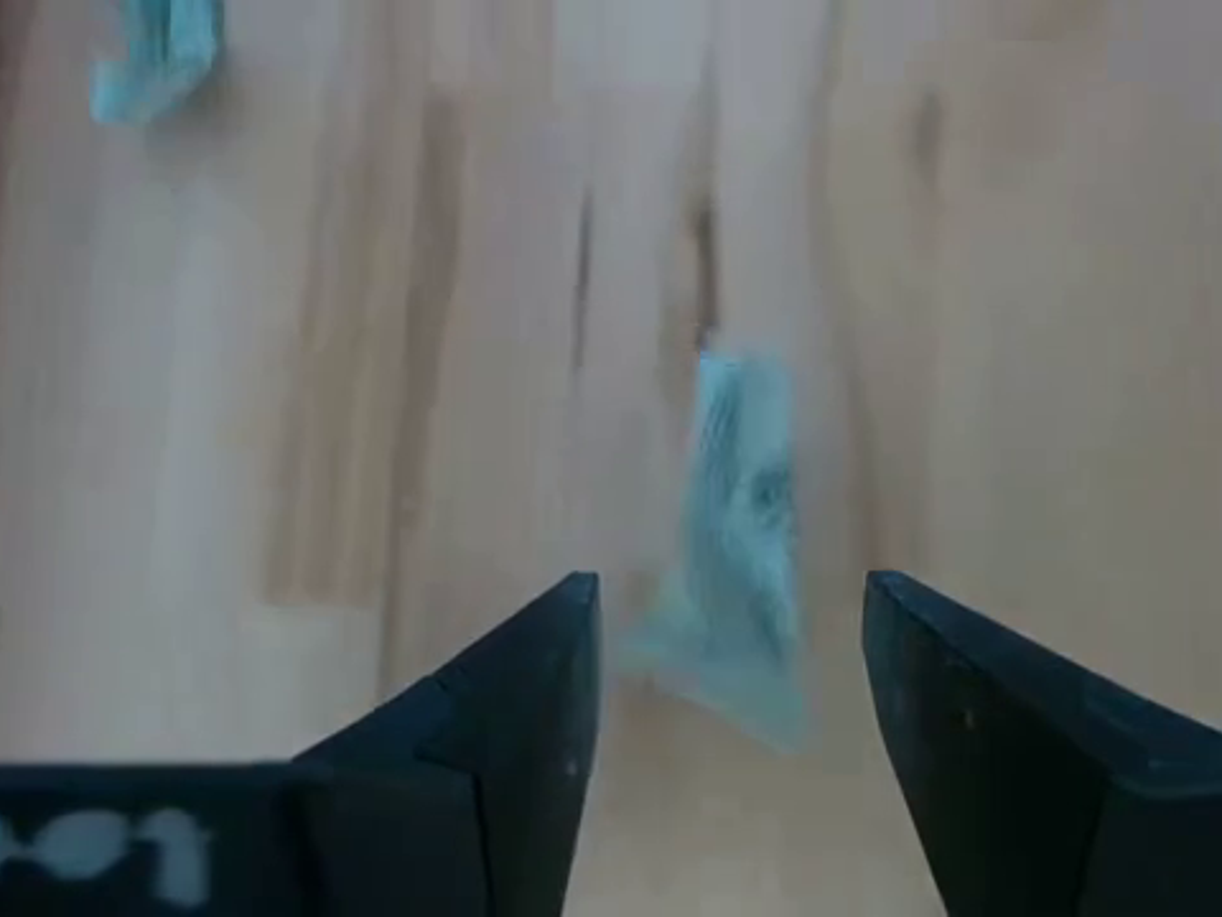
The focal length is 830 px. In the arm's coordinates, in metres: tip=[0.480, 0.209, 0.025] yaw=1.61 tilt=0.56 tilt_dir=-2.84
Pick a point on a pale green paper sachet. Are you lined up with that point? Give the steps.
Pale green paper sachet: pixel (724, 574)
Where the gripper would land: (747, 611)
Gap right in the picture ≈ -0.003 m
Gap up in the picture ≈ 0.006 m
Picture right, in the arm's axes = (cos(yaw), sin(yaw)) = (cos(1.61), sin(1.61)) = (-0.039, 0.999)
Picture up, in the arm's axes = (-sin(yaw), cos(yaw)) = (-0.999, -0.039)
Move = gap right · picture right + gap up · picture up = -0.003 · (-0.039, 0.999) + 0.006 · (-0.999, -0.039) = (-0.006, -0.003) m
Target = tip + move = (0.480, 0.209) + (-0.006, -0.003) = (0.474, 0.206) m
Distance to move = √((-0.006)² + (-0.003)²) = 0.007 m
Lined up (within 0.02 m)? 0.007 < 0.02, so yes
